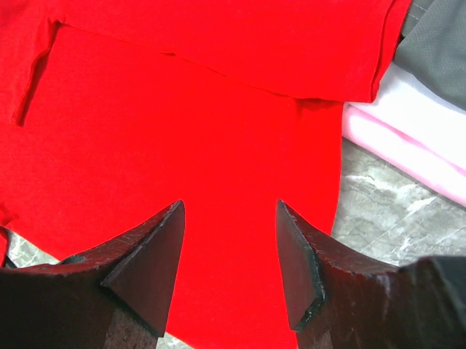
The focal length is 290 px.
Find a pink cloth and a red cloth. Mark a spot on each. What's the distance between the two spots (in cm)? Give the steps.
Pink cloth: pixel (394, 145), depth ≈ 21.0 cm
Red cloth: pixel (133, 129), depth ≈ 29.9 cm
Difference across the image ≈ 22.6 cm
Depth difference = 29.9 - 21.0 = 8.9 cm
Total distance = √(difference across the image² + depth difference²) = √(22.6² + 8.9²) = 24.3 cm
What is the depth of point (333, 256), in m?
0.08
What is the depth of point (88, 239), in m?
0.31
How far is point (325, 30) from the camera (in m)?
0.23
